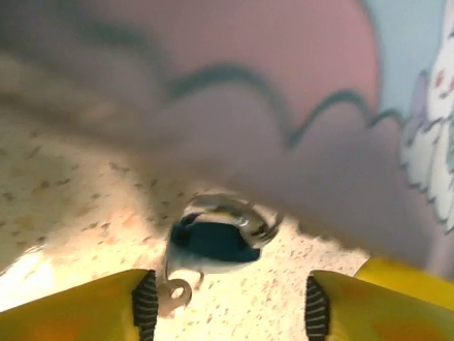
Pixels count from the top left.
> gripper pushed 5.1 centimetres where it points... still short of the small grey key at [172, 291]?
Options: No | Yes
No
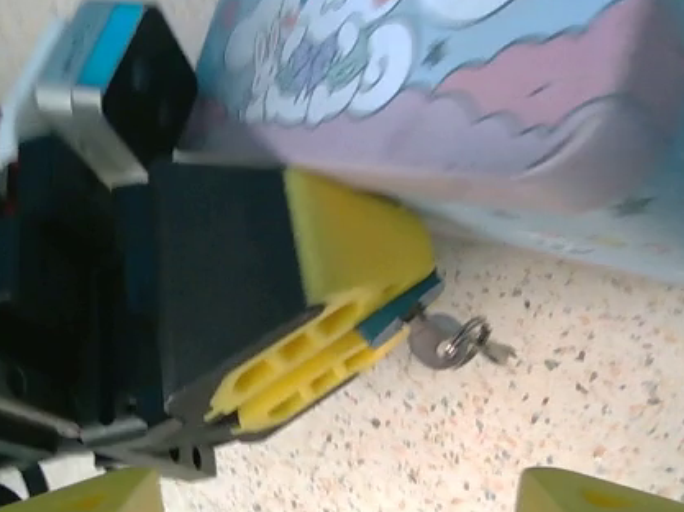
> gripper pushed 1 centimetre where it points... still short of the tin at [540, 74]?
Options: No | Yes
Yes
